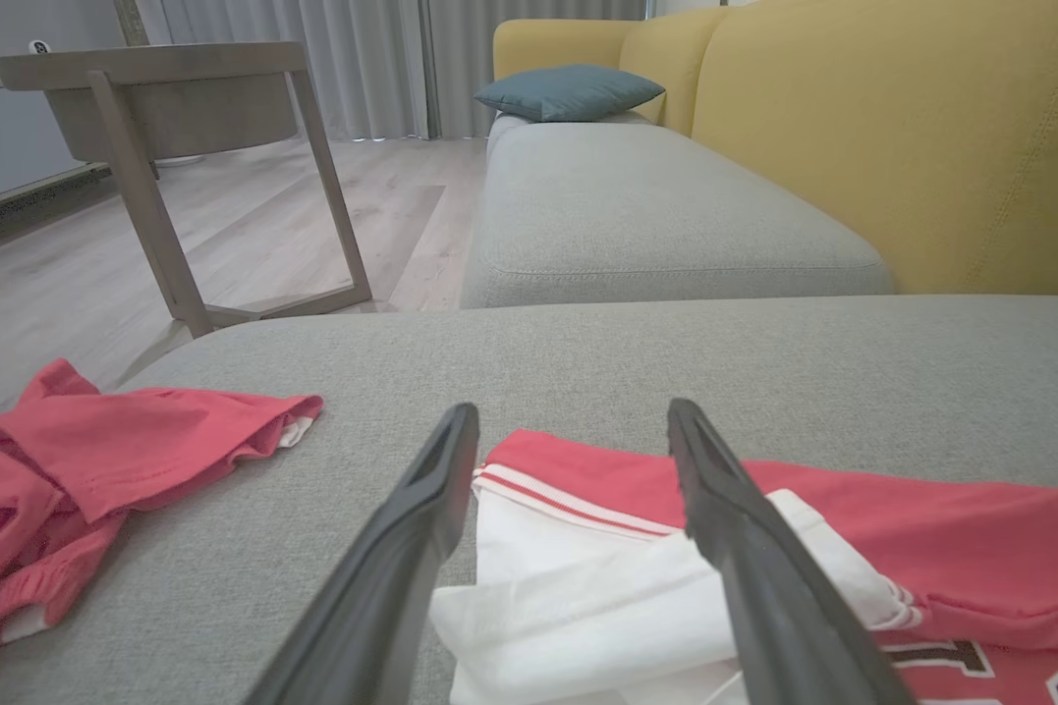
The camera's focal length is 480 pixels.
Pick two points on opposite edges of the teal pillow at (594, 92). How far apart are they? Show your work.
Physical span ≈ 64.4 cm
Opposite edges: (477, 92), (661, 92)
Apparent span = 661 - 477 = 184 px
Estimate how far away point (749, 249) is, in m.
0.602
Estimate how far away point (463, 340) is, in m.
0.357
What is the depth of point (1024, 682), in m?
0.153
